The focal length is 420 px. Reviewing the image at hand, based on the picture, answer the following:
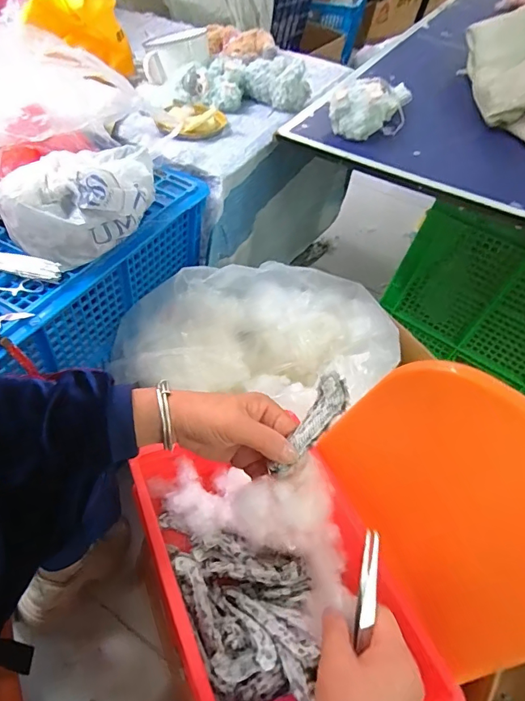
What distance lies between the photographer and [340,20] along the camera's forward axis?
2.378 metres

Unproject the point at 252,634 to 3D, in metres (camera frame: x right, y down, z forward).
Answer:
(-0.015, 0.314, 0.442)

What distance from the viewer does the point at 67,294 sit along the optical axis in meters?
0.544

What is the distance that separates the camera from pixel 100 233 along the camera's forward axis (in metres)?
0.570

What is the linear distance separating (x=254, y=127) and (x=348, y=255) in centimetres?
72.9

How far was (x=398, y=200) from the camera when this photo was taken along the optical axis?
1.672 meters

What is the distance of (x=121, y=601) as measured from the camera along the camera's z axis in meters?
0.749

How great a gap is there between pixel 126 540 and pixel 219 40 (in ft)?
3.911

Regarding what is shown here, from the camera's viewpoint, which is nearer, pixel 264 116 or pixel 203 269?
pixel 203 269

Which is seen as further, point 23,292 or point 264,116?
point 264,116

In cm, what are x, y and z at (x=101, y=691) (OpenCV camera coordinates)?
(-29.0, 61.2, 65.8)

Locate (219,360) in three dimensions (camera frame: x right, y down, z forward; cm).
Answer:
(-8.4, 2.2, 72.5)

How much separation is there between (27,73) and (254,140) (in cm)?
43.9

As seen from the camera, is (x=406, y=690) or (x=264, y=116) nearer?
(x=406, y=690)

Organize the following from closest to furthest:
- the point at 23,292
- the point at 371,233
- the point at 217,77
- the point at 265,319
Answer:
the point at 23,292 → the point at 265,319 → the point at 217,77 → the point at 371,233

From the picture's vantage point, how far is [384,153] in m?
0.890

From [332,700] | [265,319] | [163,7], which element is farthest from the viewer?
[163,7]

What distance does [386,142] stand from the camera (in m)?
0.922

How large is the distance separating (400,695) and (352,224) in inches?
61.91

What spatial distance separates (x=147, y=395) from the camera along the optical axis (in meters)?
0.379

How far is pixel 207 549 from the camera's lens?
50.9 cm

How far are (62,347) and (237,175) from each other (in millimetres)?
474

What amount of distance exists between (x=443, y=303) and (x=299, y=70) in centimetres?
65.3
